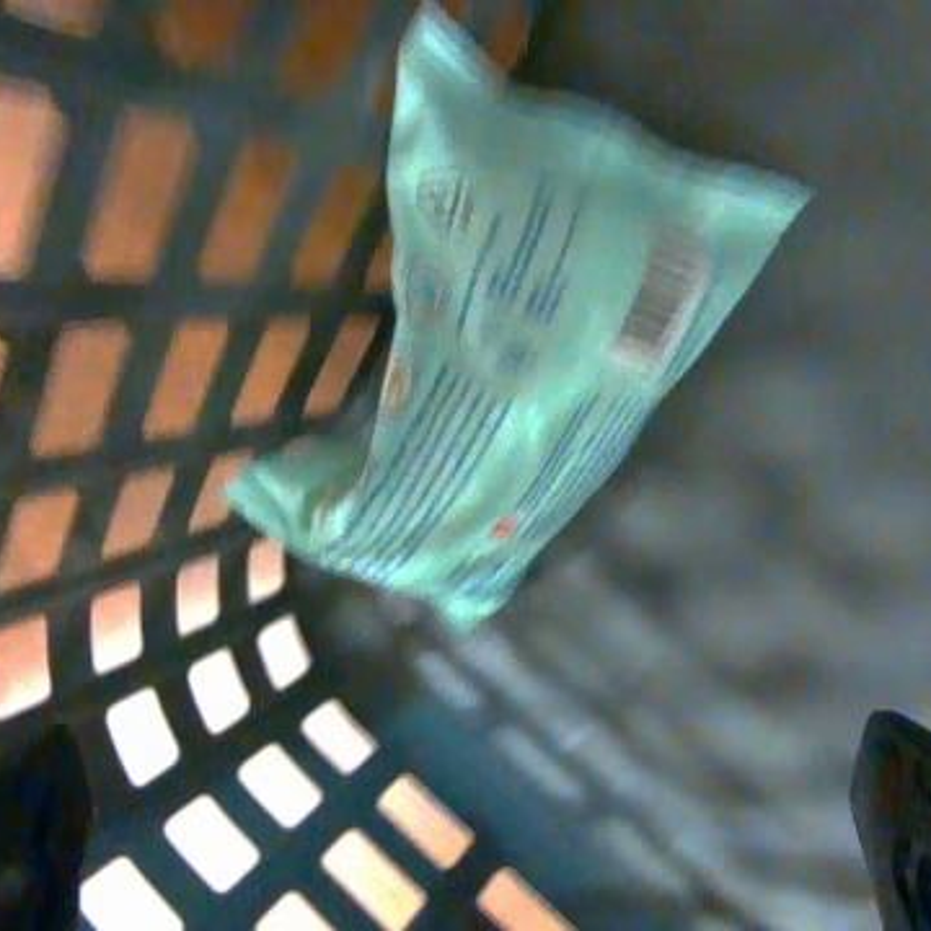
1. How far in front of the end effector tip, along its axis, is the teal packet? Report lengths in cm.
8.9
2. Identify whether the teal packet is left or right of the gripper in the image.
right
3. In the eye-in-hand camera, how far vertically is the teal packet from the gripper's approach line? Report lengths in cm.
up 4.1
